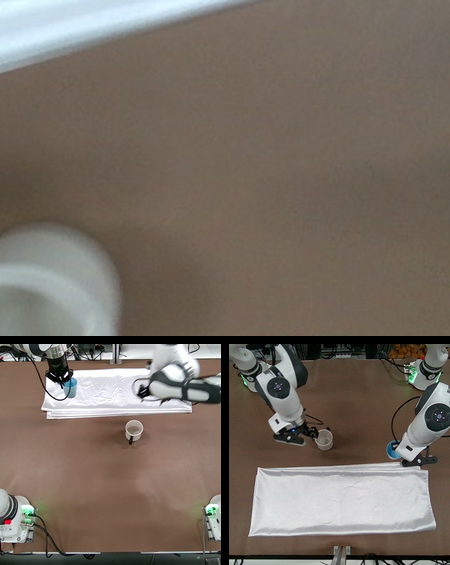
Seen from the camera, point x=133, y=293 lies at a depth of 37.1cm.
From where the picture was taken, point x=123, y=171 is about 35.7cm away.
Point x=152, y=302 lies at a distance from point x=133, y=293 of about 1.2cm.
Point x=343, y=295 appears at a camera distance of 38.3cm.
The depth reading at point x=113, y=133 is 35.3cm.
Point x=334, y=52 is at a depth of 35.7cm.
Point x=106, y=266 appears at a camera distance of 35.7cm.
